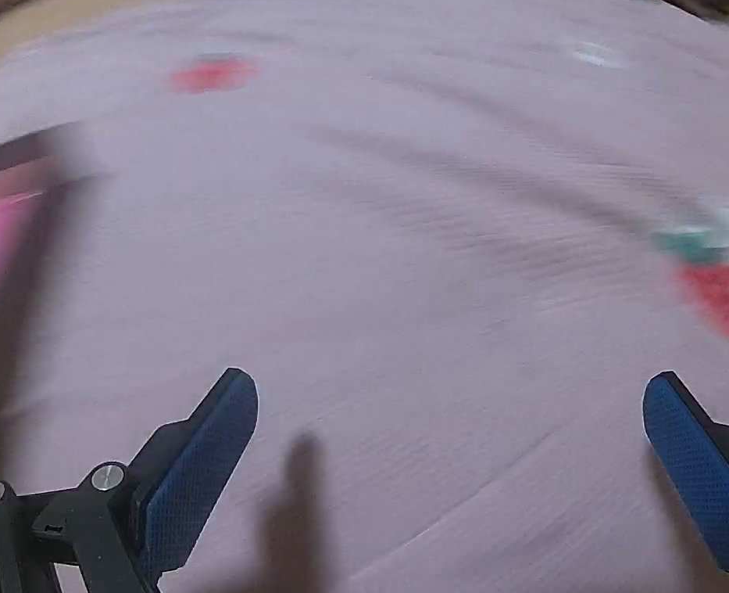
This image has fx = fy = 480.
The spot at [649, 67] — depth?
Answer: 0.26 m from the camera.
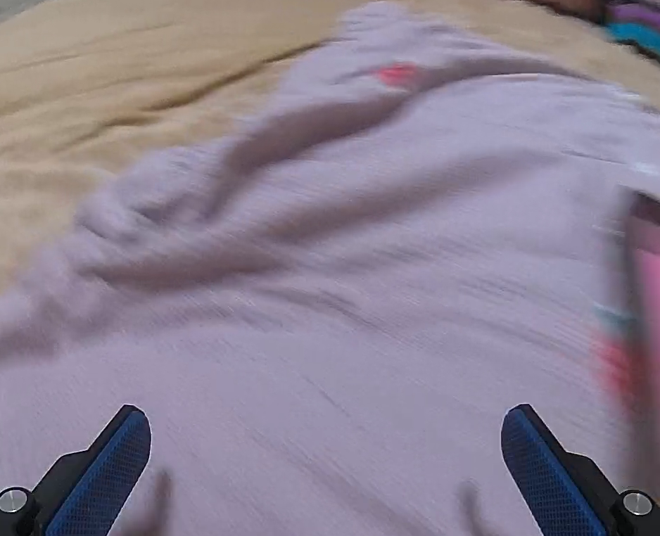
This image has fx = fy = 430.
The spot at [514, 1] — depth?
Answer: 0.86 m from the camera.
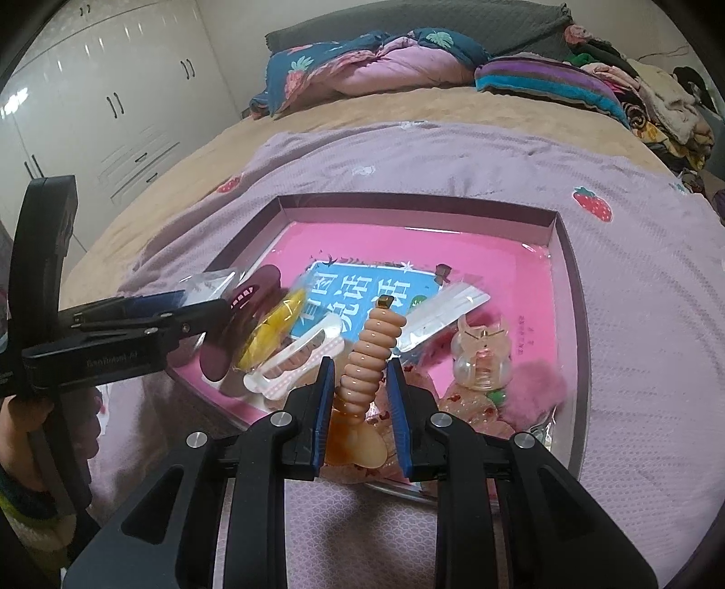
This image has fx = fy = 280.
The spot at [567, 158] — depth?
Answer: 0.31 m from the camera.
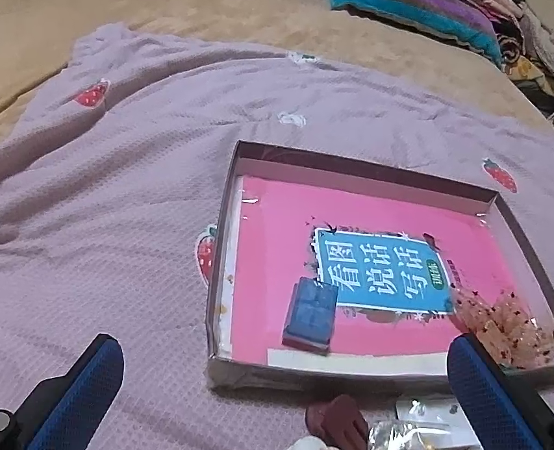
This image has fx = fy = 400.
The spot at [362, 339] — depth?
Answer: 0.28 m from the camera.
